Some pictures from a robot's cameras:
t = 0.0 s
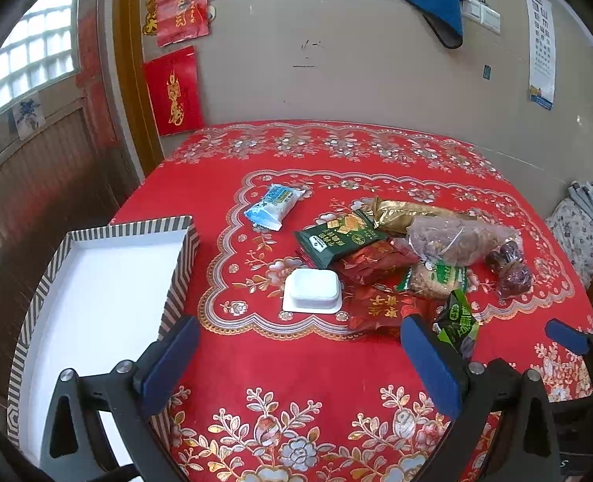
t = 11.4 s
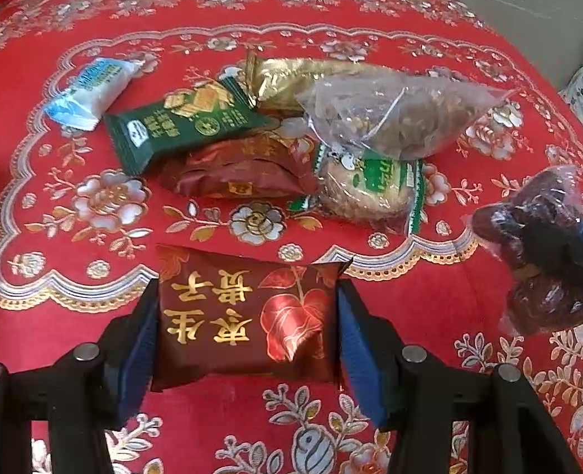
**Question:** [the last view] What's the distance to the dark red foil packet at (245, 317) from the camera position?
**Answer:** 100 millimeters

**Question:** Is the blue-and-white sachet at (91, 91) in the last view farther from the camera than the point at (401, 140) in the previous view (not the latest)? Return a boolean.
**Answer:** false

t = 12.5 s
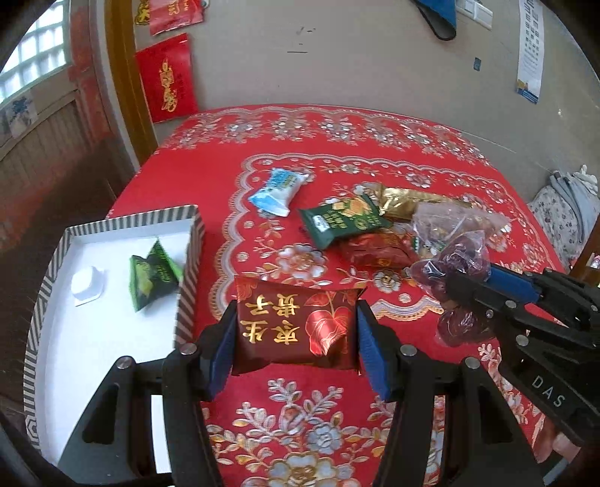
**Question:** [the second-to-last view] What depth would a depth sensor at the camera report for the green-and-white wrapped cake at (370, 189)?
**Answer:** 180 millimeters

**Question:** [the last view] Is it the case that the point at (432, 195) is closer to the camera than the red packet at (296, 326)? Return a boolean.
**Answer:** false

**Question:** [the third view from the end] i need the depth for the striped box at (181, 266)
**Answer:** 202 millimeters

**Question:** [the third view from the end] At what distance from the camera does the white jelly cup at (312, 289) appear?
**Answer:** 201 millimeters

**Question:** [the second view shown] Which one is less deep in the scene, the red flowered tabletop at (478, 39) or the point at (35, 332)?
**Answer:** the point at (35, 332)

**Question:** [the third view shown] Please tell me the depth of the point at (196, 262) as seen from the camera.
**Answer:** 203 millimeters

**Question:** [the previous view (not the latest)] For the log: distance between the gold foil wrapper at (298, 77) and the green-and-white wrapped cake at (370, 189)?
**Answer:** 89 millimeters

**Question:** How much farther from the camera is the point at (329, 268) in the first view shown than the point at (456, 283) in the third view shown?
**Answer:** 110 millimeters

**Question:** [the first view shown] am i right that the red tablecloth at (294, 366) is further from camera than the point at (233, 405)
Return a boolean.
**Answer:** true

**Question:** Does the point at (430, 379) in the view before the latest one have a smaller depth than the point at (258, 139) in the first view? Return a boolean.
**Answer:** true

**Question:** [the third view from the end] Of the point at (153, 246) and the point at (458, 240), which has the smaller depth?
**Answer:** the point at (458, 240)

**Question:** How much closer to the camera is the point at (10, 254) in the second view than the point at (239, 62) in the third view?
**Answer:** 292 millimeters

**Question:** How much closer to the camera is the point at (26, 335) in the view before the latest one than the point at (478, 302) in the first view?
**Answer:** 71 millimeters

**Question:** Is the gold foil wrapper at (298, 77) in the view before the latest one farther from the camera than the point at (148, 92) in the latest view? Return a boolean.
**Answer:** false

